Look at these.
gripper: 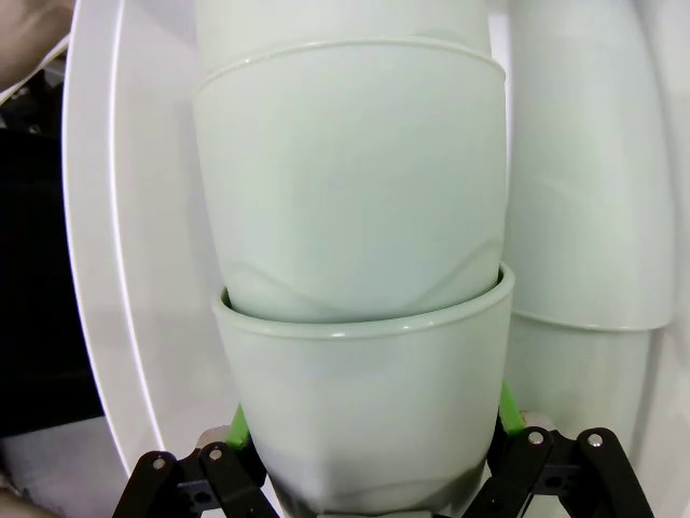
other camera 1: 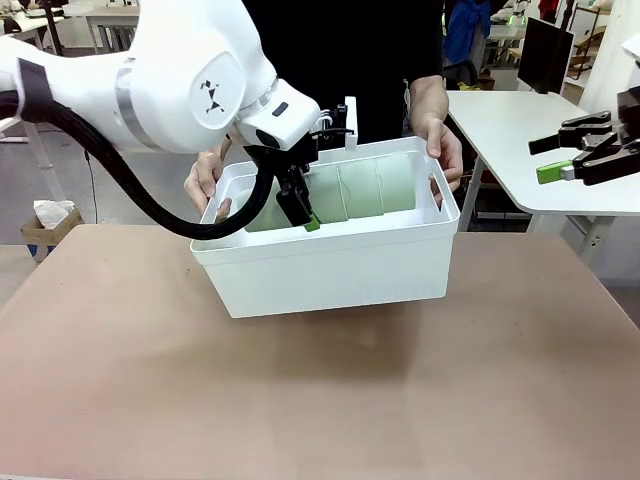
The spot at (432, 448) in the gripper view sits 79 millimetres from the camera.
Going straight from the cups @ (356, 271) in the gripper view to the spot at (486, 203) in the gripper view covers 30 millimetres.
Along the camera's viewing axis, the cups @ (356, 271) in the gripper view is 68 millimetres out.
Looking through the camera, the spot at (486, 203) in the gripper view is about 74 millimetres away.
